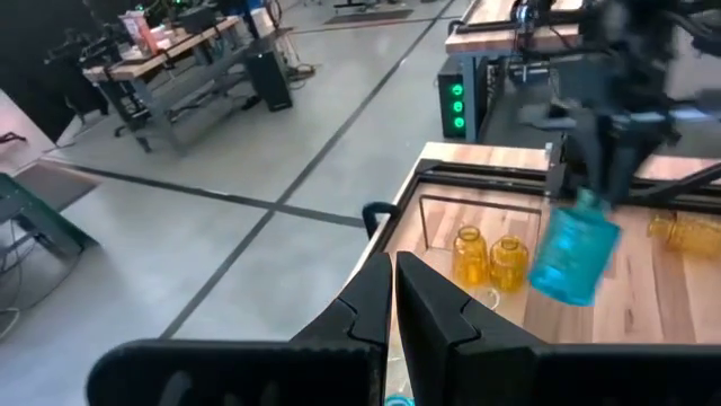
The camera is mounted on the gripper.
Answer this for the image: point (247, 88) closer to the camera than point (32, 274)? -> no
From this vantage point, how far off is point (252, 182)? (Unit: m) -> 2.81 meters
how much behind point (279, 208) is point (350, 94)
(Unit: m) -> 1.17 meters
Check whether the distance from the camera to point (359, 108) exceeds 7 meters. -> no
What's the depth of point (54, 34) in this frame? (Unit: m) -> 3.57 meters
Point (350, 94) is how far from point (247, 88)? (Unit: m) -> 1.39 meters
